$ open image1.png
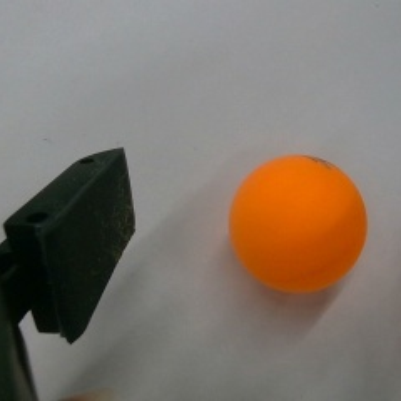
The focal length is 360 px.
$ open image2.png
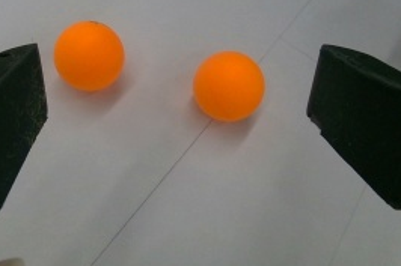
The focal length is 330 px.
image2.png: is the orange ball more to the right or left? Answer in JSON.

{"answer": "left"}

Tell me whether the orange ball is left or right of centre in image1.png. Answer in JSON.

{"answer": "right"}

